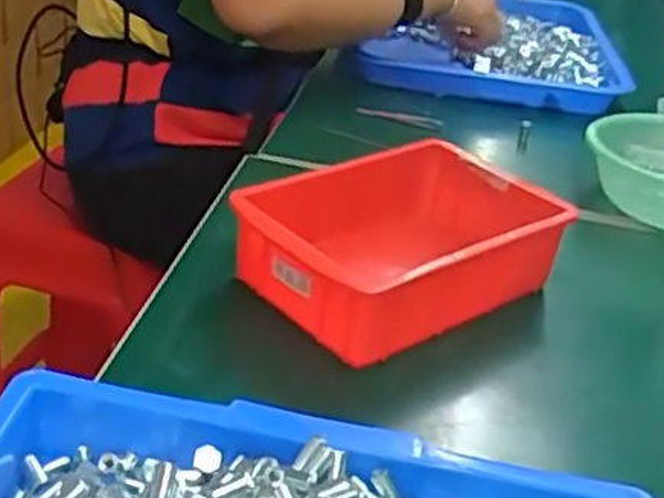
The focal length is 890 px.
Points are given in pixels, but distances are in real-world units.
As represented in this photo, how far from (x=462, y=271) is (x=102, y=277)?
28.13 inches

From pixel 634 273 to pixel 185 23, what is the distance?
0.582m

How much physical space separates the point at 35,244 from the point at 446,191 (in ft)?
2.291

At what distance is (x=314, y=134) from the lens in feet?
2.729

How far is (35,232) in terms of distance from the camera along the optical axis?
1154 millimetres

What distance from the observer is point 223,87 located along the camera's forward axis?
1.013m

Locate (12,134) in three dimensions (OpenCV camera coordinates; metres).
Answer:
(-0.885, -0.317, 2.417)

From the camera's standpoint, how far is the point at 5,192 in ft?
3.831

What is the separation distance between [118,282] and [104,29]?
1.032ft

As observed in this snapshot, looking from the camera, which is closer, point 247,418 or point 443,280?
point 247,418

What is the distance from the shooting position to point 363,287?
0.486m

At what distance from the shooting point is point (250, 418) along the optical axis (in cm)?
40.1

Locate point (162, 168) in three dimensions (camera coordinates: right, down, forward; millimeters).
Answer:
(-192, -91, 991)

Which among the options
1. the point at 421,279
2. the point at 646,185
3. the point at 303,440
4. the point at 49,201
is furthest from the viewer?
the point at 49,201

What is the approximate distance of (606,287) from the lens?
2.181ft

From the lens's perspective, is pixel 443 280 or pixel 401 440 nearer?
pixel 401 440

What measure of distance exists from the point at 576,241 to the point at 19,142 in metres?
2.050

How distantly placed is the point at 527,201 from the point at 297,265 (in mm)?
190

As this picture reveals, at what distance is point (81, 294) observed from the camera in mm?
1143

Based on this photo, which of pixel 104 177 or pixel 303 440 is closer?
pixel 303 440

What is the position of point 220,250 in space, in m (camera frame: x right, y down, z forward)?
(-0.082, 0.001, 0.640)

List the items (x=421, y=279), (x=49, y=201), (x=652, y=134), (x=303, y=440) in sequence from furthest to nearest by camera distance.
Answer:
(x=49, y=201) > (x=652, y=134) > (x=421, y=279) > (x=303, y=440)

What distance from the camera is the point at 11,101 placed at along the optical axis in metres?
2.388
